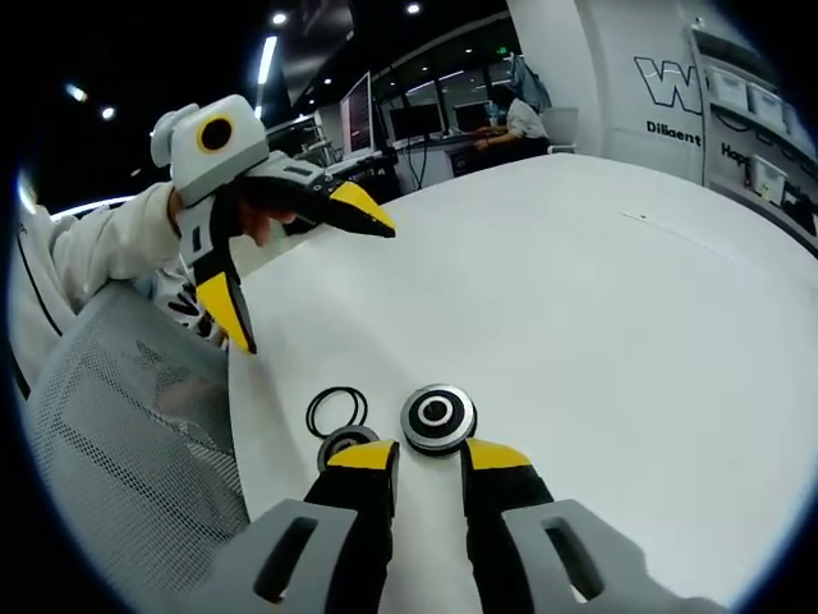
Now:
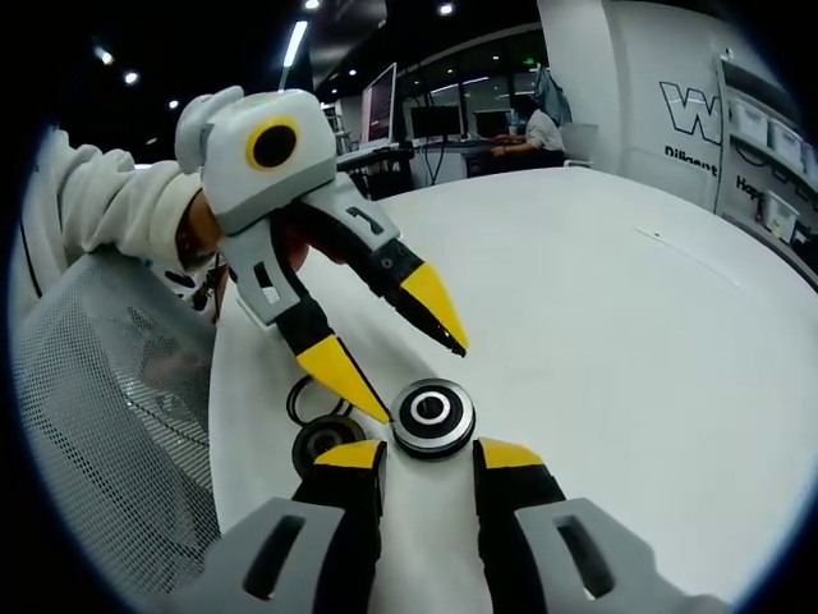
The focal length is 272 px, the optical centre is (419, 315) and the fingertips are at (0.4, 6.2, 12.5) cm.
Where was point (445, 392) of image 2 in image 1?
[447, 395]
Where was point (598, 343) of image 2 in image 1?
[588, 333]
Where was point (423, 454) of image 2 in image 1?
[433, 452]
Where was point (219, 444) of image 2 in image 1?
[246, 457]
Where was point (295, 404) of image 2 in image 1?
[314, 419]
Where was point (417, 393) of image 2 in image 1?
[423, 398]
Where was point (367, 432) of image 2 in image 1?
[381, 436]
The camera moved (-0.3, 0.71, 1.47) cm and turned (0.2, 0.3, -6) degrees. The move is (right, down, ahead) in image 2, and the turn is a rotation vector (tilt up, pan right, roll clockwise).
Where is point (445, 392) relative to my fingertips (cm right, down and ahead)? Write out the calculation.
Same point in image 1: (447, 395)
Lens distortion: small
Corrected for the turn = (447, 395) rotated by (-0.2, -0.3, 6) degrees = (437, 398)
Parallax in x = 437 - 445 = -8 px, too small to triangulate
Depth ≈ 13.3 cm
Right of the camera = (x - centre x) * depth / focal length = (445 - 419) * 13.3 / 272 = 1.3 cm
Down from the camera = (y - centre y) * depth / focal length = (392 - 315) * 13.3 / 272 = 3.8 cm
Offset = (right, down, depth) - fingertips = (1.3, 3.8, 13.3) - (0.4, 6.2, 12.5) = (0.9, -2.4, 0.8) cm
Would closing now pinch that exact spot? no
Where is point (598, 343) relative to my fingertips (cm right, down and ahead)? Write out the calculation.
Same point in image 1: (588, 333)
Lens distortion: too large to triangulate
Depth ≈ 16.2 cm
Right of the camera ≈ 12.7 cm
Down from the camera ≈ 2.0 cm
Offset = (right, down, depth) - fingertips = (12.7, 2.0, 16.2) - (0.4, 6.2, 12.5) = (12.3, -4.2, 3.7) cm
Would closing now pinch that exact spot? no
